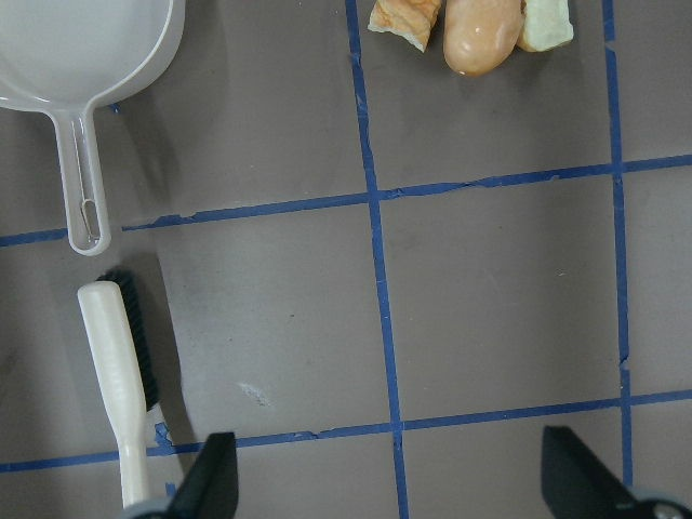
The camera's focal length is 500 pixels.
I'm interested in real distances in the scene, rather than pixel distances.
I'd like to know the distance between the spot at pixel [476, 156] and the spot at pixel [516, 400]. 25.3 cm
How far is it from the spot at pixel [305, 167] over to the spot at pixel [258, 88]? 8.6 cm
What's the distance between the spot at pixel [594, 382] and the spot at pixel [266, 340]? 33.9 cm
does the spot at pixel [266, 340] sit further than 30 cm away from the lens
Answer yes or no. Yes
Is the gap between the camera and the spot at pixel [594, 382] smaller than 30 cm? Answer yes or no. No
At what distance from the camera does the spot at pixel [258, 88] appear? 47.7 cm
